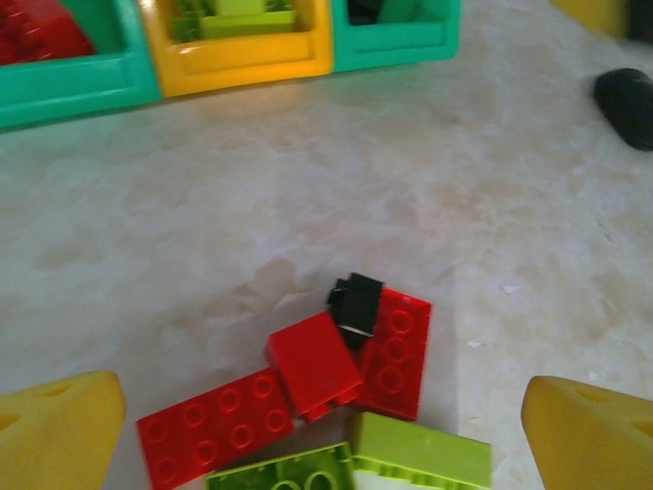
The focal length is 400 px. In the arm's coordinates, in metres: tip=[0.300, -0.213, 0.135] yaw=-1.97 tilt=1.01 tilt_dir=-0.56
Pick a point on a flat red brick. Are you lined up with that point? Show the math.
Flat red brick: at (210, 429)
Spot straight below the gripper: (266, 436)
Offset right in the picture ≈ -0.025 m
Offset up in the picture ≈ 0.003 m
Picture right, in the arm's axes = (cos(yaw), sin(yaw)) = (cos(-1.97), sin(-1.97)) = (-0.389, -0.921)
Picture up, in the arm's axes = (-sin(yaw), cos(yaw)) = (0.921, -0.389)
Move = offset right · picture right + offset up · picture up = -0.025 · (-0.389, -0.921) + 0.003 · (0.921, -0.389) = (0.012, 0.022) m
Goal = tip + move = (0.300, -0.213) + (0.012, 0.022) = (0.312, -0.191) m
Distance to move = √(0.012² + 0.022²) = 0.025 m
Lined up (within 0.02 m)? 0.025 ≥ 0.02, so no
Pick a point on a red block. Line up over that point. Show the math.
Red block: at (312, 364)
Spot straight below the gripper: (266, 436)
Offset right in the picture ≈ 0.018 m
Offset up in the picture ≈ 0.030 m
Picture right, in the arm's axes = (cos(yaw), sin(yaw)) = (cos(-1.97), sin(-1.97)) = (-0.389, -0.921)
Picture up, in the arm's axes = (-sin(yaw), cos(yaw)) = (0.921, -0.389)
Move = offset right · picture right + offset up · picture up = 0.018 · (-0.389, -0.921) + 0.030 · (0.921, -0.389) = (0.021, -0.028) m
Goal = tip + move = (0.300, -0.213) + (0.021, -0.028) = (0.321, -0.241) m
Distance to move = √(0.021² + (-0.028)²) = 0.035 m
Lined up to begin with (within 0.02 m)? 0.035 ≥ 0.02, so no
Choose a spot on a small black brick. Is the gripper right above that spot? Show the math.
Small black brick: at (357, 302)
Spot straight below the gripper: (266, 436)
Offset right in the picture ≈ 0.039 m
Offset up in the picture ≈ 0.063 m
Picture right, in the arm's axes = (cos(yaw), sin(yaw)) = (cos(-1.97), sin(-1.97)) = (-0.389, -0.921)
Picture up, in the arm's axes = (-sin(yaw), cos(yaw)) = (0.921, -0.389)
Move = offset right · picture right + offset up · picture up = 0.039 · (-0.389, -0.921) + 0.063 · (0.921, -0.389) = (0.043, -0.060) m
Goal = tip + move = (0.300, -0.213) + (0.043, -0.060) = (0.343, -0.273) m
Distance to move = √(0.043² + (-0.060)²) = 0.074 m
Lined up (within 0.02 m)? 0.074 ≥ 0.02, so no
